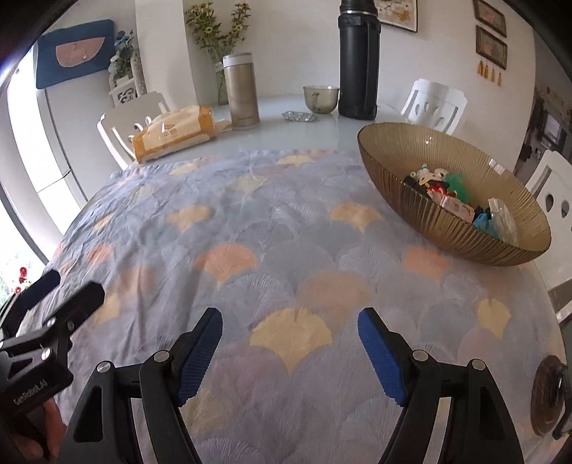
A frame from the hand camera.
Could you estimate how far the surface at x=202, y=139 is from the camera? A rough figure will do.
0.41 meters
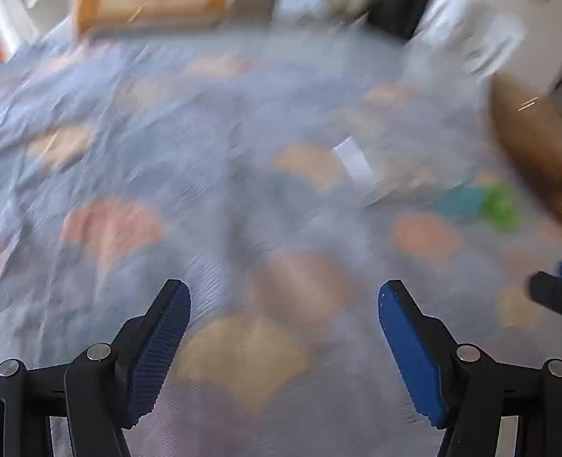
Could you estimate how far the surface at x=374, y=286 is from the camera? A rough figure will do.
0.17 meters
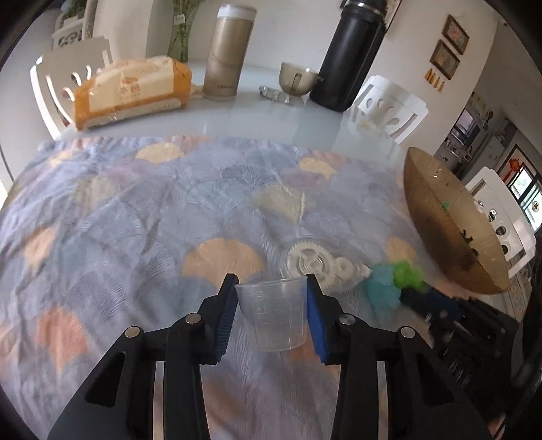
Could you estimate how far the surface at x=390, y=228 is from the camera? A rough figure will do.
0.22 meters
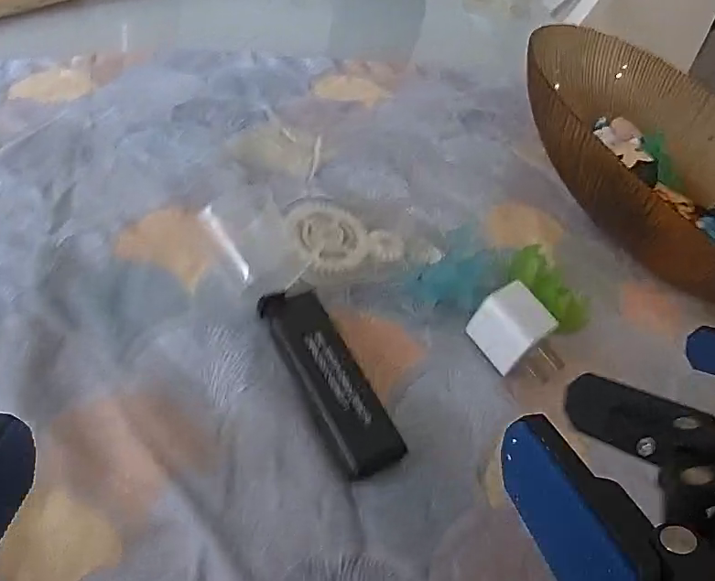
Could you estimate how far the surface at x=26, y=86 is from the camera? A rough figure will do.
0.28 meters
